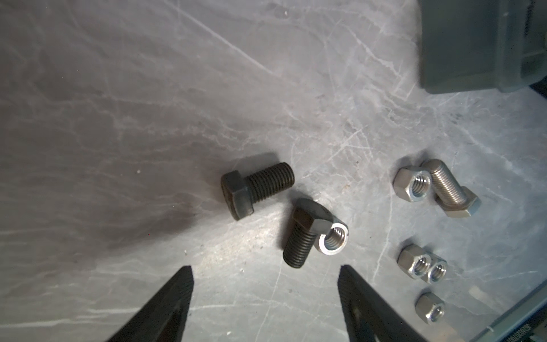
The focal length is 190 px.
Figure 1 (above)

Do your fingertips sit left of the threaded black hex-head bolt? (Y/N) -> N.
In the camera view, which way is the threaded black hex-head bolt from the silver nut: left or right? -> Left.
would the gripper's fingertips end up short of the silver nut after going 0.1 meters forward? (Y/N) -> N.
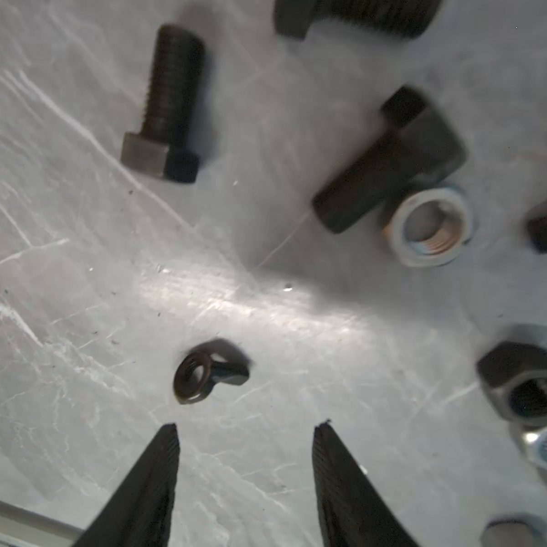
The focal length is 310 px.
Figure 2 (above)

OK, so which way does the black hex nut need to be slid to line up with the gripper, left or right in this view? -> Left.
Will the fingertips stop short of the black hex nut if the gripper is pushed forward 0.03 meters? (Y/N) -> N.
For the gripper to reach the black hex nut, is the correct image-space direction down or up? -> Up.
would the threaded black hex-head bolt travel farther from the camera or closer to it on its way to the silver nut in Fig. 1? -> Farther.
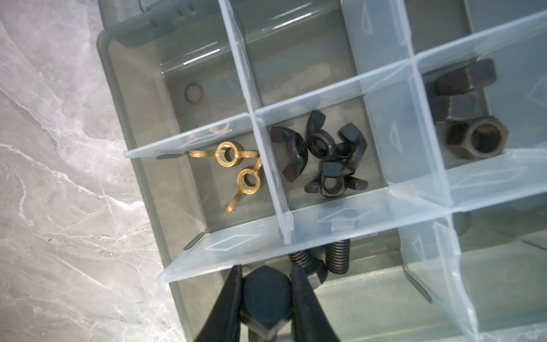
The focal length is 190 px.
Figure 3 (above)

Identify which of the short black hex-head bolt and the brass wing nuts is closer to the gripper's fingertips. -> The short black hex-head bolt.
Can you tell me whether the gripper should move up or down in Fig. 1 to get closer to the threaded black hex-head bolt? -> Up.
